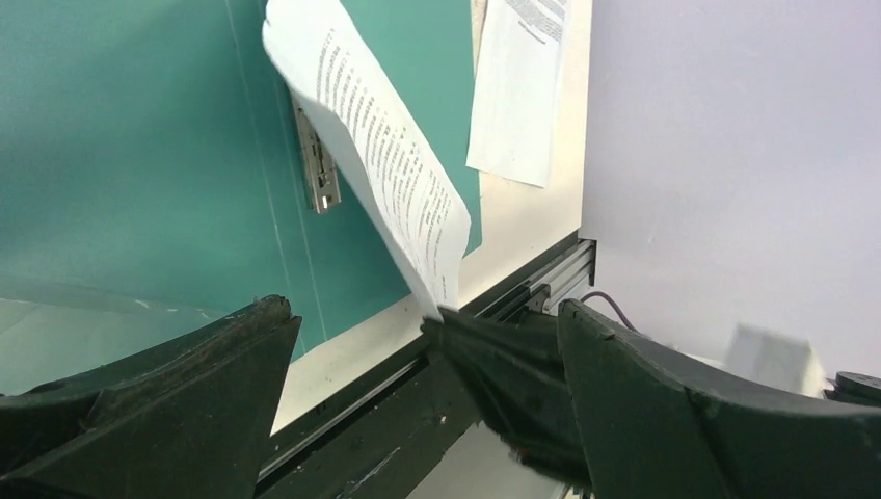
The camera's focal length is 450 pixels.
Robot self-check: advance 8 inches in gripper direction; still short of the teal folder? Answer yes or no. Answer: no
Which direction, left or right, aligns the end effector with the teal folder? Answer: Looks like left.
